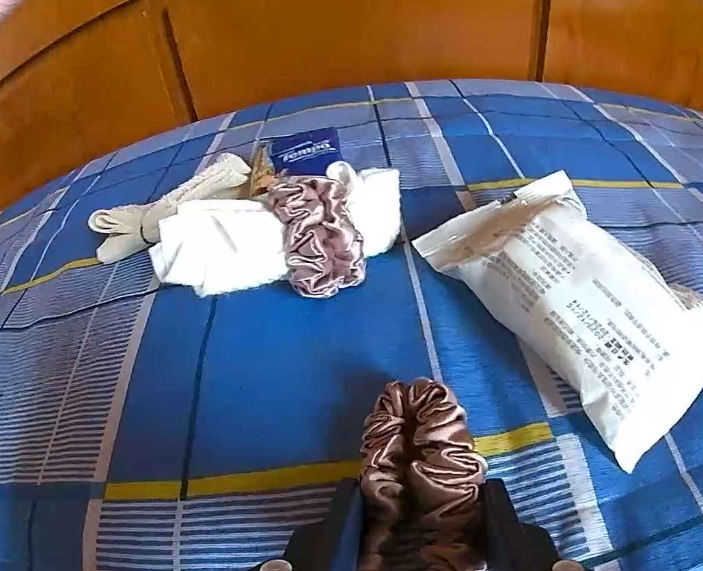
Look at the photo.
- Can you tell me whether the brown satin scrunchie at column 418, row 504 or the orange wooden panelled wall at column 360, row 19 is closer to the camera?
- The brown satin scrunchie.
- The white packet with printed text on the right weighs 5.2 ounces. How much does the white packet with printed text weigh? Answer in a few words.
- 5.2 ounces
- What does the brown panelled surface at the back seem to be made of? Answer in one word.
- Wood
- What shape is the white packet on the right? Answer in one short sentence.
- It is a puffy, roughly rectangular pouch.
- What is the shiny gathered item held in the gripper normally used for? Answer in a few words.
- Tying back hair
